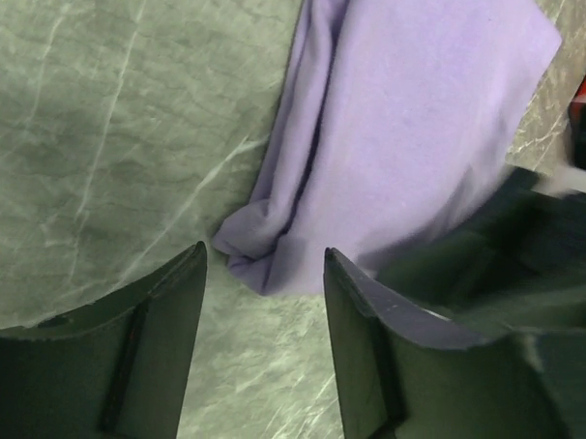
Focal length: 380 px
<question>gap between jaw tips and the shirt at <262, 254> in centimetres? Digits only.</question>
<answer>3.1</answer>
